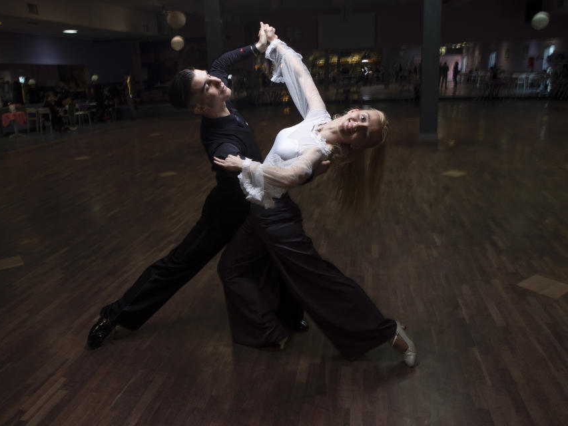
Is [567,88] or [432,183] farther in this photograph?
[567,88]

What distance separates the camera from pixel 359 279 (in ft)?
9.48

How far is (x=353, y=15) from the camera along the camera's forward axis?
1663 cm

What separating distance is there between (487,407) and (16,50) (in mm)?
15068

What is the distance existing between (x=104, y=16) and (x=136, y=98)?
14.4 ft

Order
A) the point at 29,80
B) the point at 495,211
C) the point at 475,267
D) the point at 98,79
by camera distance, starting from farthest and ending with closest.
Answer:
the point at 98,79 → the point at 29,80 → the point at 495,211 → the point at 475,267

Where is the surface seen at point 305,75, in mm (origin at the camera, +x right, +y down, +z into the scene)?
(101, -649, 2095)

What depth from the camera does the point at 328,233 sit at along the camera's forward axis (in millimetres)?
3743

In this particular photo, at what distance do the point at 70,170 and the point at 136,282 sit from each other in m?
5.43

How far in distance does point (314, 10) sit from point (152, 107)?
7.33 m

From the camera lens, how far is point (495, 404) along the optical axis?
1.78 m

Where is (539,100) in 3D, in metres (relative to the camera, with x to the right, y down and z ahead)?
(8.71, -3.85, 15.18)

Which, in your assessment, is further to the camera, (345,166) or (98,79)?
(98,79)

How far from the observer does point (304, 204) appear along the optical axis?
466cm

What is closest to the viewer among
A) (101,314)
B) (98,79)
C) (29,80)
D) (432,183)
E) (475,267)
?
(101,314)

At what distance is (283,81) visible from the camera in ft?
7.60

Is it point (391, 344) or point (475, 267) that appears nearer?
point (391, 344)

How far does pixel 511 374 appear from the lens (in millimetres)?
1943

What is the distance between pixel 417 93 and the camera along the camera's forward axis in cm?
1631

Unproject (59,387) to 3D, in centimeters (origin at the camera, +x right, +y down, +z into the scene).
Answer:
(-102, 79, 201)

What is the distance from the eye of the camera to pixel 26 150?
932 centimetres

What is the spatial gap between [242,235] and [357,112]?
29.8 inches

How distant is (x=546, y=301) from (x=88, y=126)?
14.0 metres
